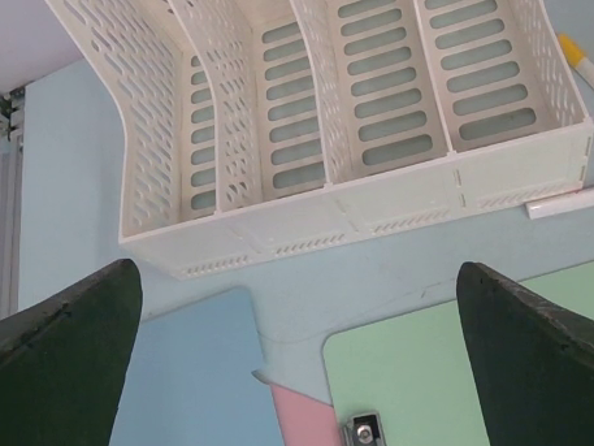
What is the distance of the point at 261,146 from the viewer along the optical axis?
50.0cm

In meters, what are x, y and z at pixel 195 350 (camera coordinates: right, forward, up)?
(-0.081, 0.449, -0.101)

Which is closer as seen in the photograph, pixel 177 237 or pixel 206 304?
pixel 177 237

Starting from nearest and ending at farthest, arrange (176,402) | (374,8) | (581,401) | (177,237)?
(581,401) → (177,237) → (176,402) → (374,8)

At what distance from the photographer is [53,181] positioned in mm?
583

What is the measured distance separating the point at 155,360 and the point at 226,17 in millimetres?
300

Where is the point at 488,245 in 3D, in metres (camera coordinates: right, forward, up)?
(0.138, 0.404, -0.016)

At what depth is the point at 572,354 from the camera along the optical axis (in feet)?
0.283

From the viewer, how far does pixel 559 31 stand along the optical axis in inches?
17.65

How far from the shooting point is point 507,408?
0.376ft

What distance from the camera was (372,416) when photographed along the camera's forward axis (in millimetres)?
379

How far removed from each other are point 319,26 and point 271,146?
0.110m

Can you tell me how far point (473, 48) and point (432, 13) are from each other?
2.23 inches

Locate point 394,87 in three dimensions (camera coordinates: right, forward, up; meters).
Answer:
(0.084, 0.478, 0.117)

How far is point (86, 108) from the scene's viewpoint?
23.90 inches

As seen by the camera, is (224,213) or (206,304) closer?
(224,213)

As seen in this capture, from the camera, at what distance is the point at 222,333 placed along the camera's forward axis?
44.6 cm

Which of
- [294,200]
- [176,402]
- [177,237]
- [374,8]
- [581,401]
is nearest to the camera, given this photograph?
[581,401]

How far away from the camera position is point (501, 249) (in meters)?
0.399

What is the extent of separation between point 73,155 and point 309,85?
0.265 m

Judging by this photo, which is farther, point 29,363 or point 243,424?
point 243,424

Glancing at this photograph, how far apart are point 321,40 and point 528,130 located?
0.179 m

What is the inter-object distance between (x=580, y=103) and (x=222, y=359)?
307mm
